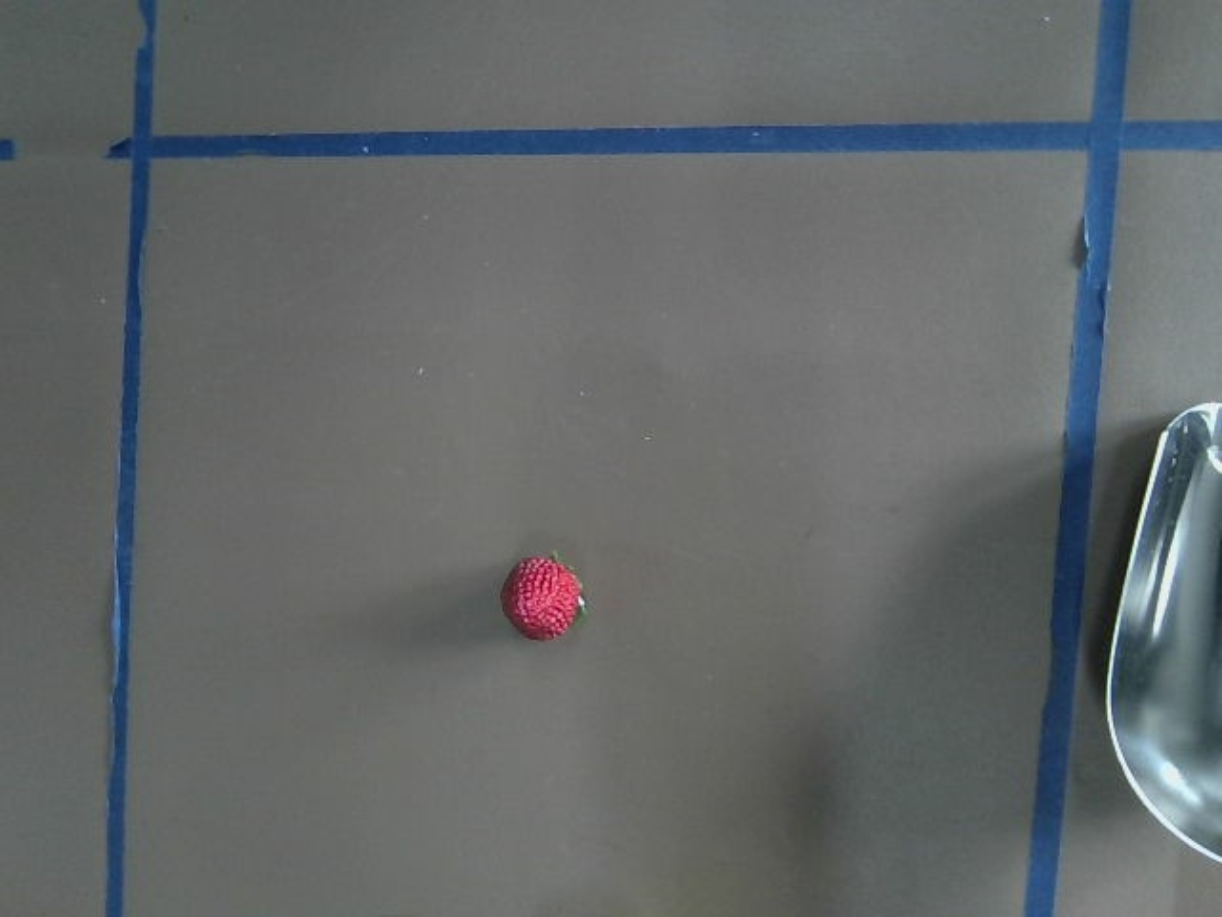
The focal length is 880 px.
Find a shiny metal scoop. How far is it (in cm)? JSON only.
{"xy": [1173, 631], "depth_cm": 29.0}
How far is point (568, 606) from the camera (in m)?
0.342
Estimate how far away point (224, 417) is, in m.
0.396
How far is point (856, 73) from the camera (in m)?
0.328
